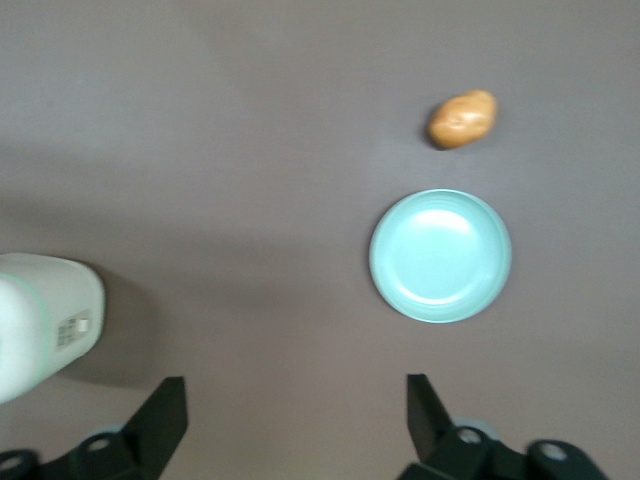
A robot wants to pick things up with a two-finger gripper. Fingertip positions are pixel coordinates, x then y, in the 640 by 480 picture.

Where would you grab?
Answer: [[448, 93], [471, 150]]

